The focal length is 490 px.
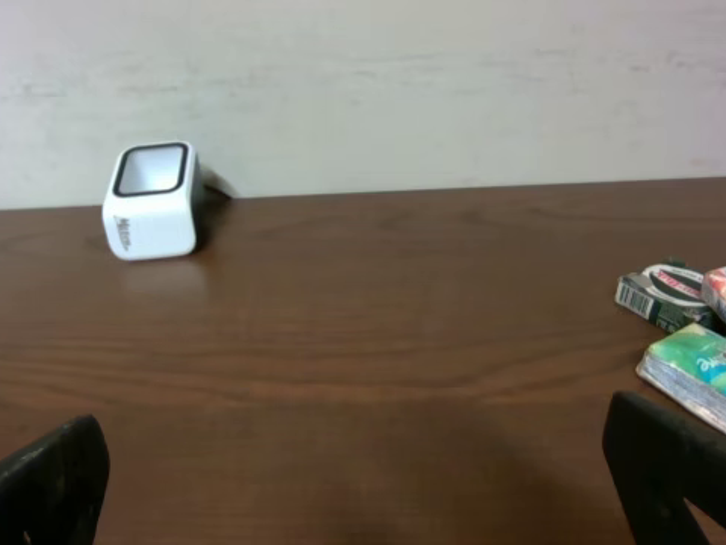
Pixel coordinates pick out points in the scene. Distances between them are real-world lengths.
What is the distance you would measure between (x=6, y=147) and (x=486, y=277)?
0.595m

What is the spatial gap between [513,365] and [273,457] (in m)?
0.174

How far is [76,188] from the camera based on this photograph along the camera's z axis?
61.7 cm

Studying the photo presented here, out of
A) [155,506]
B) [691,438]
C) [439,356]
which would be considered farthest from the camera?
[439,356]

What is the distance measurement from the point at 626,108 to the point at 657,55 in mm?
57

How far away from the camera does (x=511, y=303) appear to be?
16.10 inches

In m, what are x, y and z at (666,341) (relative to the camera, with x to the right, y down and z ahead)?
(0.192, 0.044, 0.318)

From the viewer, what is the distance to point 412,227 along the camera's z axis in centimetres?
53.2

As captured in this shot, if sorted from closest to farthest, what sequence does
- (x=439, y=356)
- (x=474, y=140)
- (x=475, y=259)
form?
(x=439, y=356), (x=475, y=259), (x=474, y=140)

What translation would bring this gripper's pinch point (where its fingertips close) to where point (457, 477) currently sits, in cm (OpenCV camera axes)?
(5.6, 7.9, 17.9)

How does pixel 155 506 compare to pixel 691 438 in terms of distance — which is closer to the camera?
pixel 691 438

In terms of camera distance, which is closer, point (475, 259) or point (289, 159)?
point (475, 259)

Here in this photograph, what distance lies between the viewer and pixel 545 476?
27.3cm

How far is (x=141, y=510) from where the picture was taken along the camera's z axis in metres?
0.263

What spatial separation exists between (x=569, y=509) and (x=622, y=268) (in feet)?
0.843

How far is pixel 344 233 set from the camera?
526 mm

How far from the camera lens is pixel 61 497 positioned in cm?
7.5

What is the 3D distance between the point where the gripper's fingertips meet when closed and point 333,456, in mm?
208

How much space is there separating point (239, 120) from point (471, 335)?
0.373m

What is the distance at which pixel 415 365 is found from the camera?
0.351m

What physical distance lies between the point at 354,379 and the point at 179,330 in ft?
0.516

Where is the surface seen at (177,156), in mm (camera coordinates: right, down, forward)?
(-199, -124, 517)

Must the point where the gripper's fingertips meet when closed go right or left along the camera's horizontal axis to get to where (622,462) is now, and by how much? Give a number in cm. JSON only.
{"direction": "right", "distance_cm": 4.9}

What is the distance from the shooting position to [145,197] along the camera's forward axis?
0.471 meters

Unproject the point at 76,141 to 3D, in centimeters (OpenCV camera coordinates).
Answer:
(-35.2, -16.1, 58.3)

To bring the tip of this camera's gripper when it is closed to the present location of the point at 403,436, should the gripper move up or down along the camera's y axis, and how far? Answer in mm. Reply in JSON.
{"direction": "down", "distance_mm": 65}

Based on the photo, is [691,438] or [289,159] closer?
[691,438]
